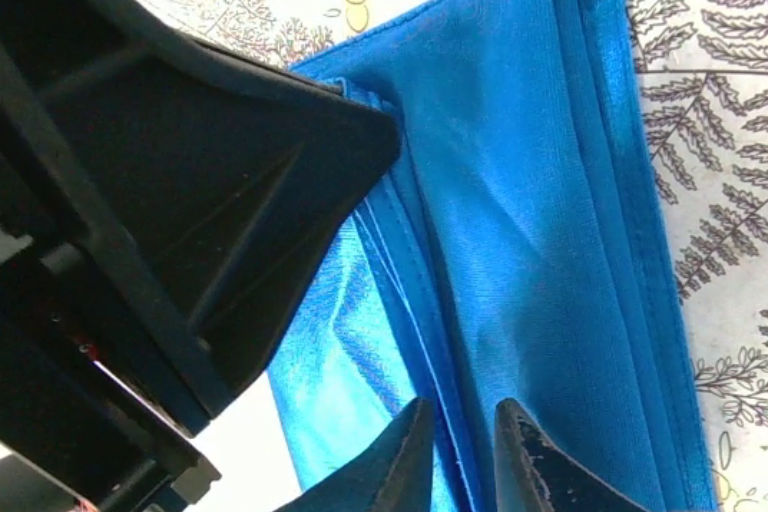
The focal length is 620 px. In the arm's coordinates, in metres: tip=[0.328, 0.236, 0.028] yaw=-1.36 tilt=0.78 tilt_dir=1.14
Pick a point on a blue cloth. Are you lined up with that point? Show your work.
Blue cloth: pixel (492, 294)
Where the gripper would land, going straight down: (502, 384)
Offset right in the picture ≈ -0.003 m
Offset up in the picture ≈ 0.023 m
Picture right, in the arm's axes = (cos(yaw), sin(yaw)) = (cos(-1.36), sin(-1.36)) = (0.209, -0.978)
Picture up, in the arm's axes = (-sin(yaw), cos(yaw)) = (0.978, 0.209)
Move = offset right × picture right + offset up × picture up = -0.003 × (0.209, -0.978) + 0.023 × (0.978, 0.209) = (0.022, 0.008) m
Goal = tip + move = (0.328, 0.236) + (0.022, 0.008) = (0.350, 0.244) m
Distance to move = √(0.022² + 0.008²) = 0.023 m
Lined up (within 0.02 m)? 0.023 ≥ 0.02, so no
